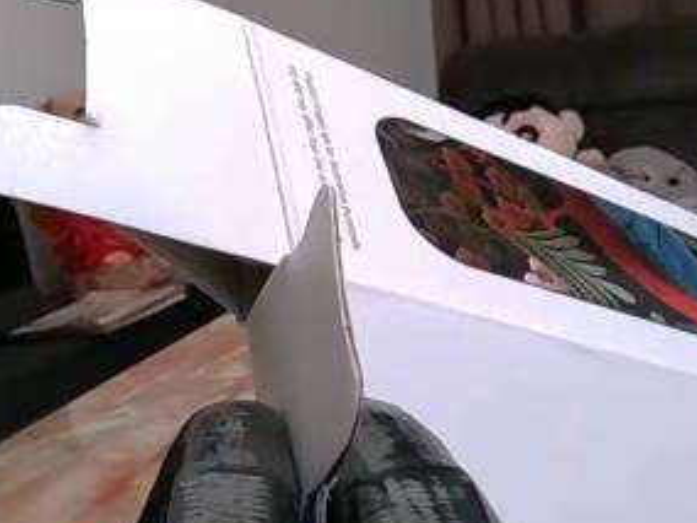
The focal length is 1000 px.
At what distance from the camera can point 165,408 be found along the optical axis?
64.8cm

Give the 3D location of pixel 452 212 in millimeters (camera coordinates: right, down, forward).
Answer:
(16, -8, 163)

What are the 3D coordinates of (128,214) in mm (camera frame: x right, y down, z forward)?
(-25, -5, 110)

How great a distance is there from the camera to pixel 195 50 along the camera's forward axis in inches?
5.98

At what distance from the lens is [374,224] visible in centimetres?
14.3

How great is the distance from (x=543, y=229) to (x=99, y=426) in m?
0.511

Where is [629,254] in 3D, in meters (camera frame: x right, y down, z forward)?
(0.051, -0.001, 0.190)

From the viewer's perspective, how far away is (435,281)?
0.140 m

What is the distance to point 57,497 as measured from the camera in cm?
52.0

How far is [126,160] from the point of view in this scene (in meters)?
0.117

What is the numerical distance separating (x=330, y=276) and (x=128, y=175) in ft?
0.103

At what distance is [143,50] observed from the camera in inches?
5.54

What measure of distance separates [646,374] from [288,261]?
66 millimetres

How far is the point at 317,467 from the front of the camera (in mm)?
85

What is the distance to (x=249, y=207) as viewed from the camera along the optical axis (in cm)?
12.6
